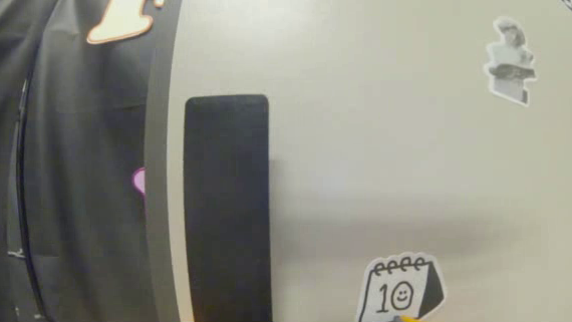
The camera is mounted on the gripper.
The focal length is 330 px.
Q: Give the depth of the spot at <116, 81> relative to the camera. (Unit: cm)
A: About 62.9 cm.
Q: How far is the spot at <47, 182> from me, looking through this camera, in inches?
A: About 23.4 in.
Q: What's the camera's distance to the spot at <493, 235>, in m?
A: About 0.130 m.
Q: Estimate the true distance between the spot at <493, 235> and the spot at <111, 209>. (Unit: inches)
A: About 26.1 in.
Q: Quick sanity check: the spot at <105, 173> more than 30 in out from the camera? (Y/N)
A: N.
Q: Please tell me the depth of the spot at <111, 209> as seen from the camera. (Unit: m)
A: About 0.604 m.
